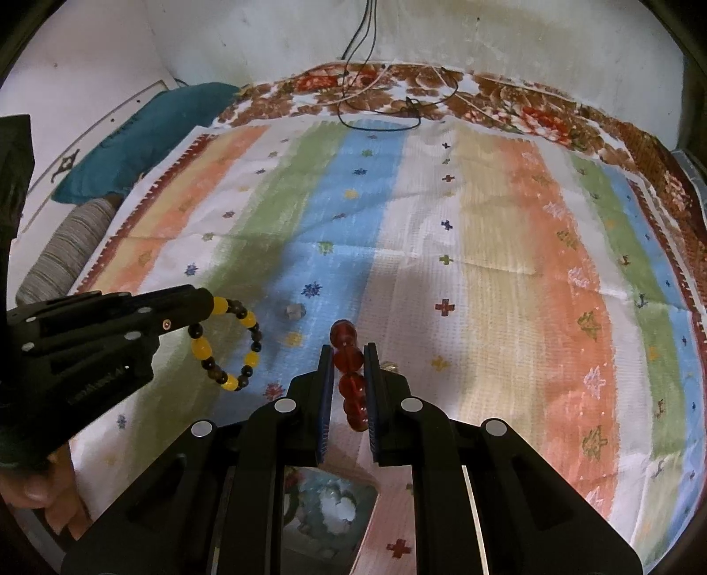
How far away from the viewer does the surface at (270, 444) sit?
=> 6.1 centimetres
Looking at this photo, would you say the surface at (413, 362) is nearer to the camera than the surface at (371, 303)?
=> yes
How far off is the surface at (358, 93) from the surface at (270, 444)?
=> 80.2 centimetres
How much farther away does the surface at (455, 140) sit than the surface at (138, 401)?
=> 22.1 centimetres
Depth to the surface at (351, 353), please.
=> 12.0 centimetres
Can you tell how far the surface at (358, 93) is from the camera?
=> 61.2 centimetres
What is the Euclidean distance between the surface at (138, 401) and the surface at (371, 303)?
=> 29.5 centimetres
